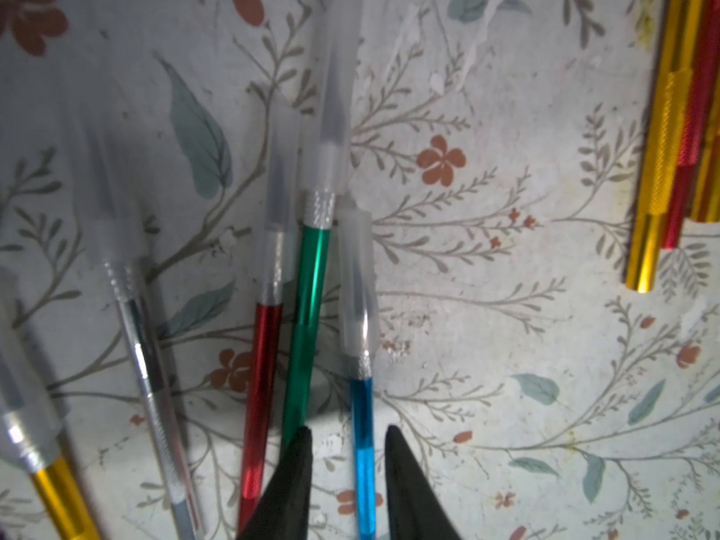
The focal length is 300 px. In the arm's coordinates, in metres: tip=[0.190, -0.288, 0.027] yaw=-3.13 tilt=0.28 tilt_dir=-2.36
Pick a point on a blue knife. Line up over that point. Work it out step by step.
Blue knife: at (363, 421)
Going straight down, the gripper lands at: (338, 417)
Offset right in the picture ≈ 0.007 m
Offset up in the picture ≈ 0.002 m
Picture right, in the arm's axes = (cos(yaw), sin(yaw)) = (cos(-3.13), sin(-3.13)) = (-1.000, -0.012)
Picture up, in the arm's axes = (-sin(yaw), cos(yaw)) = (0.012, -1.000)
Move = offset right * picture right + offset up * picture up = 0.007 * (-1.000, -0.012) + 0.002 * (0.012, -1.000) = (-0.007, -0.002) m
Goal = tip + move = (0.190, -0.288) + (-0.007, -0.002) = (0.183, -0.290) m
Length of the move = sqrt((-0.007)^2 + (-0.002)^2) = 0.007 m
Lined up to begin with (within 0.02 m)? 0.007 < 0.02, so yes
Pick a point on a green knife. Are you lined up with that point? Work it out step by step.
Green knife: at (308, 317)
Going straight down, the gripper lands at: (338, 417)
Offset right in the picture ≈ -0.011 m
Offset up in the picture ≈ 0.039 m
Picture right, in the arm's axes = (cos(yaw), sin(yaw)) = (cos(-3.13), sin(-3.13)) = (-1.000, -0.012)
Picture up, in the arm's axes = (-sin(yaw), cos(yaw)) = (0.012, -1.000)
Move = offset right * picture right + offset up * picture up = -0.011 * (-1.000, -0.012) + 0.039 * (0.012, -1.000) = (0.011, -0.039) m
Goal = tip + move = (0.190, -0.288) + (0.011, -0.039) = (0.201, -0.327) m
Length of the move = sqrt(0.011^2 + (-0.039)^2) = 0.041 m
Lined up (within 0.02 m)? 0.041 >= 0.02, so no
